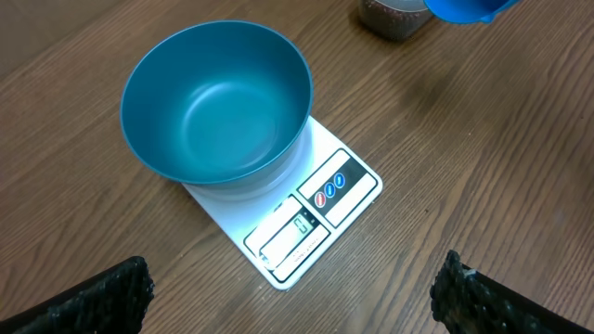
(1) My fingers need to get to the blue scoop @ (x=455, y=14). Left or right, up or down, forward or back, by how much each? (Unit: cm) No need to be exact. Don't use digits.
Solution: Thirteen centimetres right, then eight centimetres up, then twenty-one centimetres forward.
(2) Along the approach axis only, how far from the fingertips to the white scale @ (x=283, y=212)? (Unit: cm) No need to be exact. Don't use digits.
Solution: Eighteen centimetres.
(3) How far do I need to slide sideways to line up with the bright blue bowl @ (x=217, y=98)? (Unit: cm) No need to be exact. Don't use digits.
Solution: Nine centimetres left.
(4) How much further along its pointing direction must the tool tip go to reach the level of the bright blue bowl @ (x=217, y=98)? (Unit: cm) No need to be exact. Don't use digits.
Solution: Twenty-six centimetres.
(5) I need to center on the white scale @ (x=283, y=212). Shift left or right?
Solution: Left.
